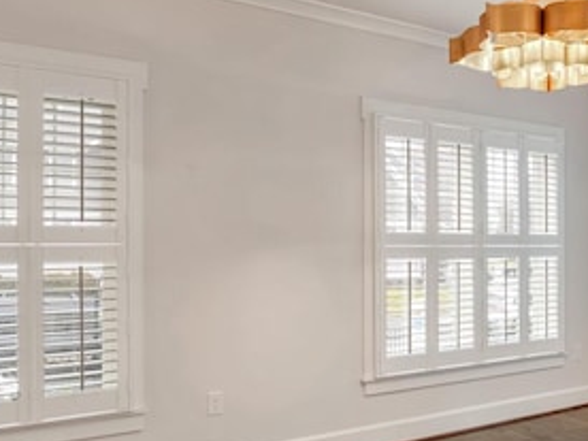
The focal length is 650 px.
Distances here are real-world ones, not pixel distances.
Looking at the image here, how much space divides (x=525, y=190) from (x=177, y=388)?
2.76m

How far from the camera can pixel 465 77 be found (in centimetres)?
448

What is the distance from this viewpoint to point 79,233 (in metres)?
3.47

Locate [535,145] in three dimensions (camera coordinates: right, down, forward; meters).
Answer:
(1.82, -0.57, 4.67)

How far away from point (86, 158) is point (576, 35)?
242 centimetres

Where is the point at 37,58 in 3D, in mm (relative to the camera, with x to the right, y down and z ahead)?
(-1153, -750, 3469)

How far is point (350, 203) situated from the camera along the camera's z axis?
161 inches

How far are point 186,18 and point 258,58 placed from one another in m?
0.42

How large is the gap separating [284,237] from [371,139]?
0.84 m

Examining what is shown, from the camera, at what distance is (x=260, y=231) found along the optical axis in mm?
3868

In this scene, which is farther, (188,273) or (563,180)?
(563,180)

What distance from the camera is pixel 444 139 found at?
4.32m

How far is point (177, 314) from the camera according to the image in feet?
12.0

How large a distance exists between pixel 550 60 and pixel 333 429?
2.61 m

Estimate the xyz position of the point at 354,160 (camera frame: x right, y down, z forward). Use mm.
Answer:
(398, -372, 4114)

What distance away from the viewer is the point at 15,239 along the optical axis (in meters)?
3.37

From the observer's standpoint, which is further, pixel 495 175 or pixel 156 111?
pixel 495 175

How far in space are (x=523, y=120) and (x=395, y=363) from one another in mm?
2054

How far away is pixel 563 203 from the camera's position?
4.81 metres

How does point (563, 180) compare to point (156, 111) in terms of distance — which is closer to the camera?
point (156, 111)

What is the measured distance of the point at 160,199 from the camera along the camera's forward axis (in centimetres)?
365
